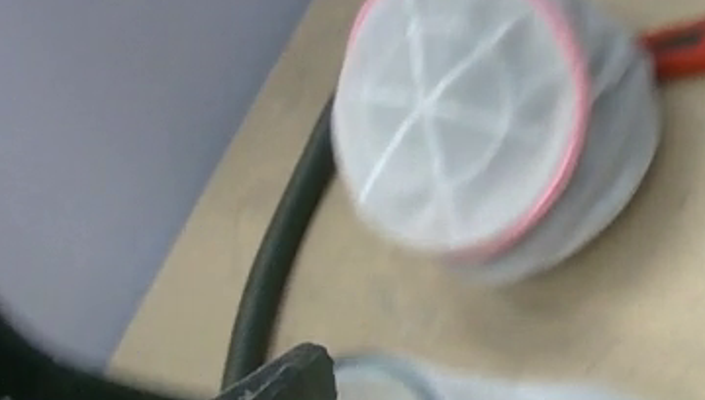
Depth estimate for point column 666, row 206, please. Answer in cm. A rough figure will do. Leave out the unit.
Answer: 45
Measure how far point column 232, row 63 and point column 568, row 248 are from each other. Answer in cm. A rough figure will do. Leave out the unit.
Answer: 50
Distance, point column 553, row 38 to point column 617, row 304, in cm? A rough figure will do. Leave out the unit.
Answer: 15
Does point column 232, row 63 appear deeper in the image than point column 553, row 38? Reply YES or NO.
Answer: YES.
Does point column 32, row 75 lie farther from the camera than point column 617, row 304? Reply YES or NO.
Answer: YES.
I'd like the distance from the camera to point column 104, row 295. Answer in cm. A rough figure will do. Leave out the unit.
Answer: 83
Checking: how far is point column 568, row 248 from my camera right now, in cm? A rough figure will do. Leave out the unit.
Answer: 45
